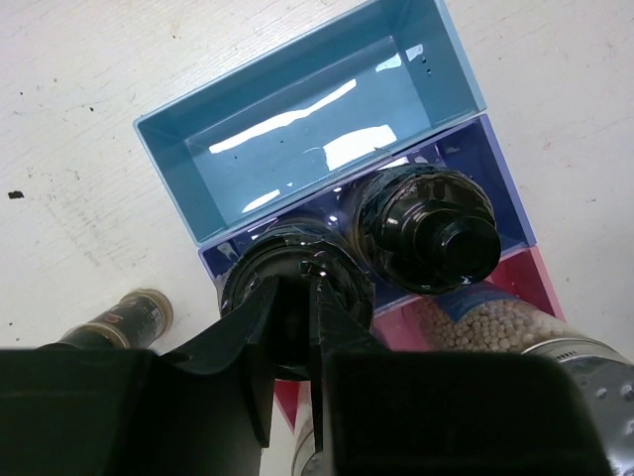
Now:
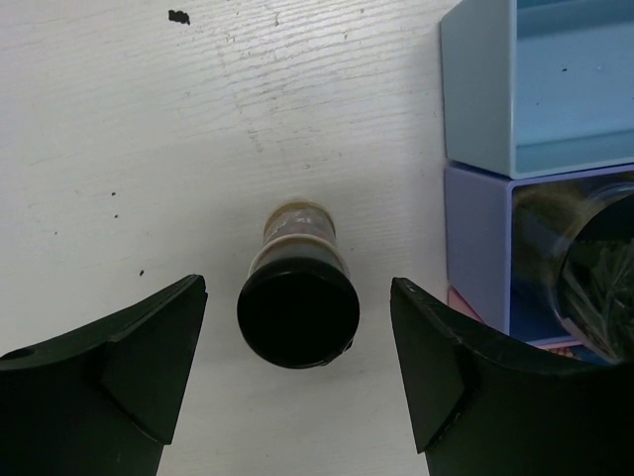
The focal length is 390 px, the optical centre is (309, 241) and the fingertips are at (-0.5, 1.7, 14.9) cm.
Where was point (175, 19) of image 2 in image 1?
[14, 197]
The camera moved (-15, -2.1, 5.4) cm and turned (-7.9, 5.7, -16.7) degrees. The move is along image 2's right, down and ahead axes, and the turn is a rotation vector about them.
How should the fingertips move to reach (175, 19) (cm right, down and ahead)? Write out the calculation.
Same point in image 1: (14, 197)
Lens distortion: small
Corrected for the turn = (14, 197) rotated by (7.9, -5.7, 16.7) degrees = (-29, 34)
Disparity in x = -29 - 175 = -204 px
Pixels from centre = -29 - 309 = -338 px
Depth = (focal length · move right - pixels from centre · move ahead) / disparity = (390 · (-15) - (-338) · 5.4) / (-204) = (-5850 - (-1825.2)) / (-204) = -4024.8 / (-204) = 19.7 cm
Right of the camera ≈ -6.8 cm
Down from the camera ≈ -11.4 cm
From the fingertips = (right, down, depth) - fingertips = (-6.8, -11.4, 19.7) - (-0.5, 1.7, 14.9) = (-6.3, -13.1, 4.8) cm
Between the fingers? no
